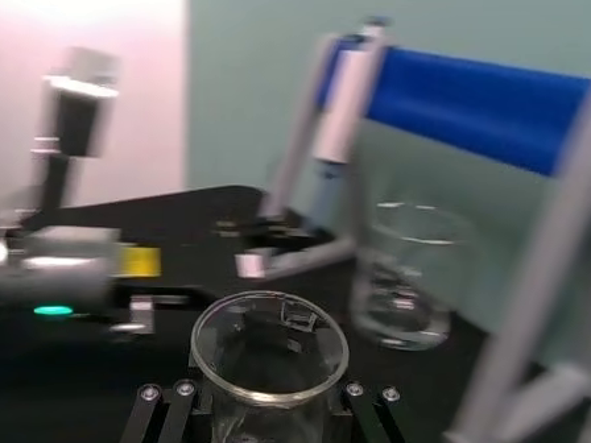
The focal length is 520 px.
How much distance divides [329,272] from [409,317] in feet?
0.476

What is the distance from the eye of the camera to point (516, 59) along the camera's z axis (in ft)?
1.577

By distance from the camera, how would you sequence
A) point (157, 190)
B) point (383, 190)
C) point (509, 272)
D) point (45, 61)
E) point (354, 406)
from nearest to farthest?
1. point (354, 406)
2. point (509, 272)
3. point (383, 190)
4. point (45, 61)
5. point (157, 190)

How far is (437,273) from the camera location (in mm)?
485

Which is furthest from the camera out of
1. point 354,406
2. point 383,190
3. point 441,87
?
point 383,190

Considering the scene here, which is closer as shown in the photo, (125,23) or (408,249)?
(408,249)

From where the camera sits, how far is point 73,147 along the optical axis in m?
0.241

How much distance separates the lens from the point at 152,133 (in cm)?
105.9

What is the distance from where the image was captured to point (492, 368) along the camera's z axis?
0.386 metres

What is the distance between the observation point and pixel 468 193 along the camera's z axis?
555mm

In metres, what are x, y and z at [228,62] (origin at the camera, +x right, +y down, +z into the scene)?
(-0.117, -0.280, 0.890)

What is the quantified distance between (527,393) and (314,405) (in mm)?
366

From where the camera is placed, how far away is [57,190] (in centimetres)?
26.4

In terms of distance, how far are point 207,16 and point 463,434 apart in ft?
2.606

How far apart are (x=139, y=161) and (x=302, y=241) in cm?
75.1

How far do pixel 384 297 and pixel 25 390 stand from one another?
1.047ft

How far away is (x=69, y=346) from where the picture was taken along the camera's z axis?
0.456 metres

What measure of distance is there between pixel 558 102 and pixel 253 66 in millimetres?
556

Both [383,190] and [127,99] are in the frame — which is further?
[127,99]

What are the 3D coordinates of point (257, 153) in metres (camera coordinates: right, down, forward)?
(-0.064, -0.115, 0.871)

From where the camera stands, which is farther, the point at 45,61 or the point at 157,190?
the point at 157,190

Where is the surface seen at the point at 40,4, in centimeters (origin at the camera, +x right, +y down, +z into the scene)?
(-44.5, -37.9, 84.1)

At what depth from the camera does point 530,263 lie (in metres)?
0.367
